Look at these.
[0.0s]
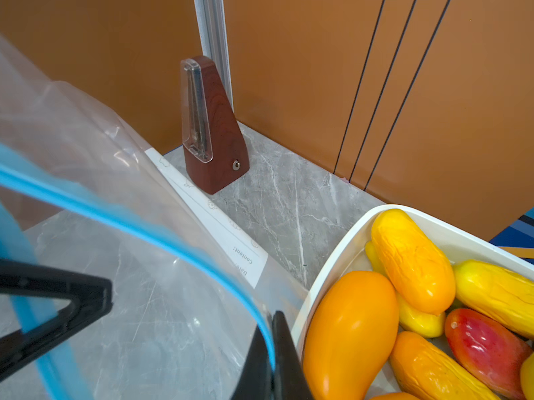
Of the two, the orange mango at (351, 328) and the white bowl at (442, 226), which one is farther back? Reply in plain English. The farther one is the white bowl.
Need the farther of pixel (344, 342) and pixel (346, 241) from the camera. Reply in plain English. Pixel (346, 241) is further away.
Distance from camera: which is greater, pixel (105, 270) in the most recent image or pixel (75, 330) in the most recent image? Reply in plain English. My answer is pixel (105, 270) in the most recent image.
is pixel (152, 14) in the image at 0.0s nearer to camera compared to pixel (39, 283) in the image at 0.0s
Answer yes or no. no
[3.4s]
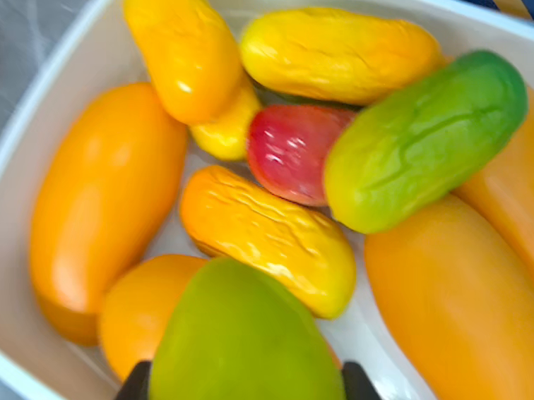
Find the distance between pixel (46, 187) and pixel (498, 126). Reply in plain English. Looks like 26.0cm.
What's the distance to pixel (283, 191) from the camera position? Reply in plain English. 28.8cm.
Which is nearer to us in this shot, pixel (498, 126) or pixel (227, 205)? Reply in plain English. Pixel (498, 126) is closer to the camera.
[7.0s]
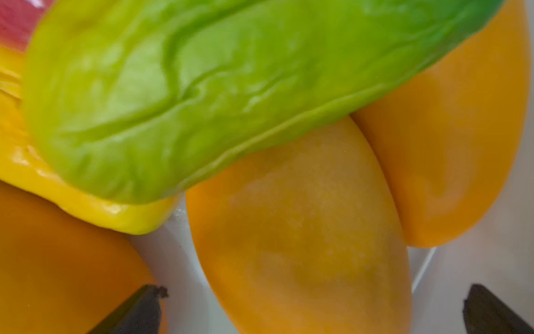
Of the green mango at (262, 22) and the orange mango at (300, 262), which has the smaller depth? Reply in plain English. The green mango.
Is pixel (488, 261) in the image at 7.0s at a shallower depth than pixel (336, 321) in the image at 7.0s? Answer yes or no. no
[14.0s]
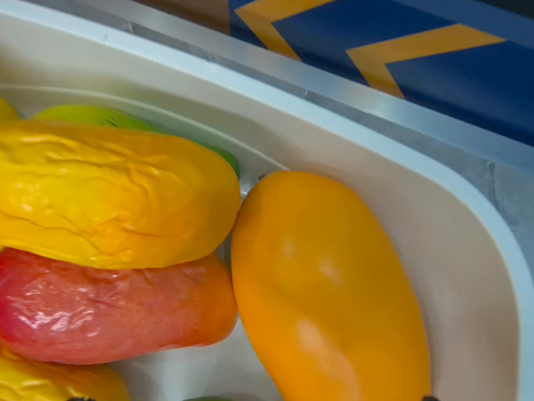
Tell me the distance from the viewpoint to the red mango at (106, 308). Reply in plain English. About 14.9cm from the camera.
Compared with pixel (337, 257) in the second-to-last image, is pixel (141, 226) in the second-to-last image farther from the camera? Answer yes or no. yes
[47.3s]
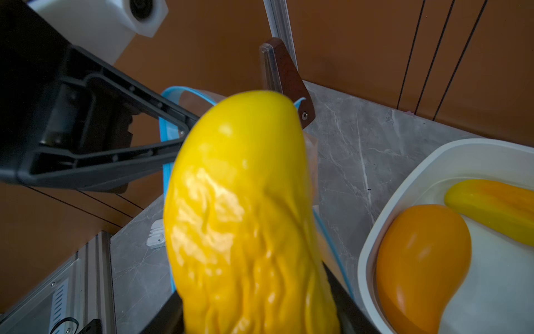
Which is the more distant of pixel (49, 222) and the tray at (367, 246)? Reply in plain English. That's pixel (49, 222).
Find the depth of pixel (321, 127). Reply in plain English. Approximately 46.5cm.
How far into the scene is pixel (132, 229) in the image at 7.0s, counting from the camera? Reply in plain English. It's 13.4cm away.
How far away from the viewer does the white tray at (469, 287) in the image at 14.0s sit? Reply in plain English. About 16.7cm from the camera.
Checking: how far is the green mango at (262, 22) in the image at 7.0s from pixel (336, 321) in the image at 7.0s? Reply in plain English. roughly 9.1cm
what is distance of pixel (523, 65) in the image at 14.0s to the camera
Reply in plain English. 21.6cm.
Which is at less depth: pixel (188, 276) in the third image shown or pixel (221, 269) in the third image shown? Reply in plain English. The closer one is pixel (221, 269) in the third image shown.
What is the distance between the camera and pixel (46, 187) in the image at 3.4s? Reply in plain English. That's 29.0cm.
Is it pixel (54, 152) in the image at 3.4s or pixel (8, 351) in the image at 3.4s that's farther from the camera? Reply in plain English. Pixel (54, 152) in the image at 3.4s, by depth.
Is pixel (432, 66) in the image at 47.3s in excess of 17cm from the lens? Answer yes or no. yes
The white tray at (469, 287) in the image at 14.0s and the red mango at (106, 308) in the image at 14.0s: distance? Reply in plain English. About 16.4cm.
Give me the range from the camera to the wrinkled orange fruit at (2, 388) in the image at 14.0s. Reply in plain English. That's 15.0cm.
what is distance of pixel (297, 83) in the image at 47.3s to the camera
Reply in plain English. I'd estimate 41.1cm.
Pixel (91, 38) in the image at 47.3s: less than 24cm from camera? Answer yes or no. yes
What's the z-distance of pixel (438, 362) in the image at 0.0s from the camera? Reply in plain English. About 22.0cm.
